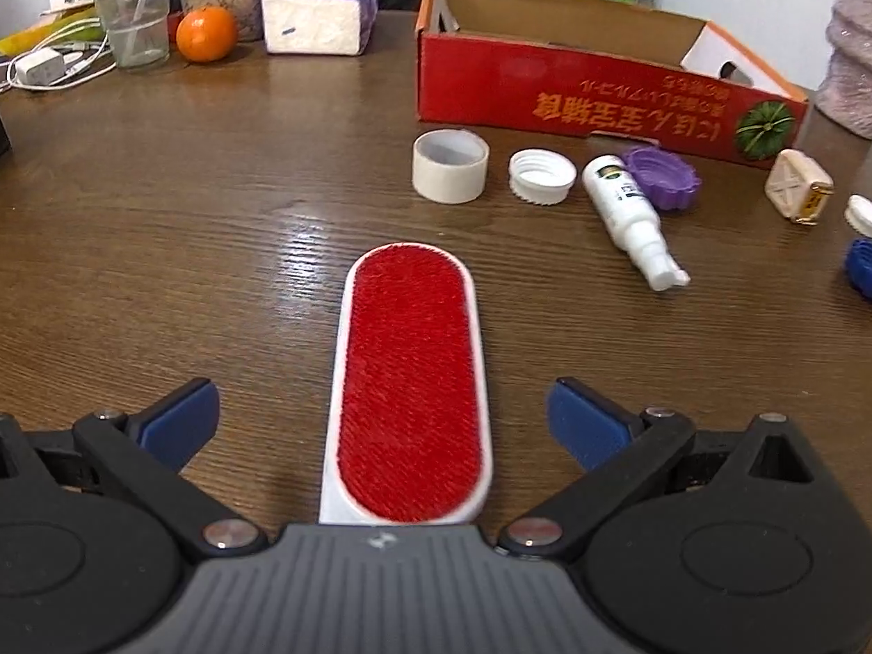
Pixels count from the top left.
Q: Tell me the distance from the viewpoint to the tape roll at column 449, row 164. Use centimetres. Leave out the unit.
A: 31.7
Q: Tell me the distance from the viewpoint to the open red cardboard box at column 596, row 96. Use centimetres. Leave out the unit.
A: 34.1
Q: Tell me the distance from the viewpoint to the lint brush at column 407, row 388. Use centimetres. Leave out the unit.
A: 17.4
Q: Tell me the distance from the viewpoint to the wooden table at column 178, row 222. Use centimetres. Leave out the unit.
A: 28.8
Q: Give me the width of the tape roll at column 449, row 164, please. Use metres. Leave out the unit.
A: 0.043
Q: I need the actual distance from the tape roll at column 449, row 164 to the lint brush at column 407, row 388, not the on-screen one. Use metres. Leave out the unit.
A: 0.178
